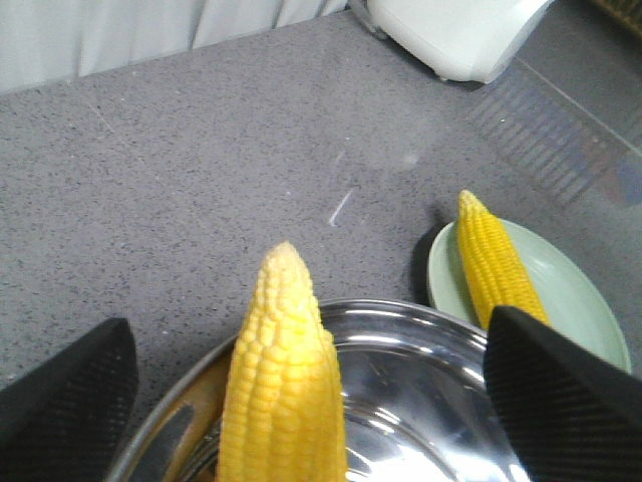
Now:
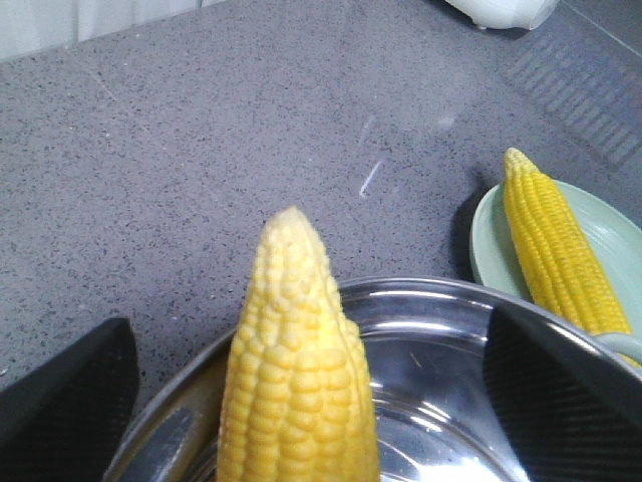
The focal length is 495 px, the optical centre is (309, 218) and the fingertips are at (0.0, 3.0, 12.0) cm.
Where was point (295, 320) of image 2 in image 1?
[287, 327]
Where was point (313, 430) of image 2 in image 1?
[298, 410]
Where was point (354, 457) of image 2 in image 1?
[328, 432]
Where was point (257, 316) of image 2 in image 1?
[257, 324]
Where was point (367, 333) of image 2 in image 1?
[337, 344]
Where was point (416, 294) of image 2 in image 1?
[378, 313]
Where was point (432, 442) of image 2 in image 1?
[385, 441]
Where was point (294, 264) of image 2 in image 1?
[287, 285]
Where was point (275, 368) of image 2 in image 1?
[271, 362]
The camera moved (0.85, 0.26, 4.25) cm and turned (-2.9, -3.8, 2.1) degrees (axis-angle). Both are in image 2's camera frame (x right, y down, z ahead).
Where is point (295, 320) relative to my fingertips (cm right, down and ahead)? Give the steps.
In image 1: (287, 327)
Lens distortion: small
With the camera's turn undone = (287, 327) rotated by (2.9, 3.8, -2.1) degrees = (323, 301)
Parallax in x = 323 − 295 = 28 px
Pixels from centre = 323 − 309 = 14 px
Depth = (focal length × move right − pixels from centre × move ahead) ÷ parallax = (495 × 0.85 − 14 × 4.25) ÷ 28 = (420.75 − 59.5) ÷ 28 = 361.25 ÷ 28 = 12.9 cm
Right of the camera = (x − centre x) × depth ÷ focal length = (295 − 309) × 12.9 ÷ 495 = -0.4 cm
Down from the camera = (y − centre y) × depth ÷ focal length = (320 − 218) × 12.9 ÷ 495 = 2.7 cm
From the fingertips = (right, down, depth) − fingertips = (-0.4, 2.7, 12.9) − (0.0, 3.0, 12.0) = (-0.4, -0.3, 0.9) cm
Would the fingertips close on that exact spot? maybe
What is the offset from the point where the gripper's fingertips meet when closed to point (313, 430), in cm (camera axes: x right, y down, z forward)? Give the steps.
In image 1: (298, 410)
Lens distortion: small
With the camera's turn undone = (298, 410) rotated by (2.9, 3.8, -2.1) degrees = (337, 382)
Parallax in y = 382 − 430 = -48 px
Pixels from centre = 382 − 218 = 164 px
Depth = (focal length × move down − pixels from centre × move ahead) ÷ parallax = (495 × 0.26 − 164 × 4.25) ÷ (-48) = (128.7 − 697) ÷ (-48) = -568.3 ÷ (-48) = 11.8 cm
Right of the camera = (x − centre x) × depth ÷ focal length = (313 − 309) × 11.8 ÷ 495 = 0.1 cm
Down from the camera = (y − centre y) × depth ÷ focal length = (430 − 218) × 11.8 ÷ 495 = 5.1 cm
From the fingertips = (right, down, depth) − fingertips = (0.1, 5.1, 11.8) − (0.0, 3.0, 12.0) = (0.1, 2.1, -0.2) cm
Would the fingertips close on that exact spot? maybe
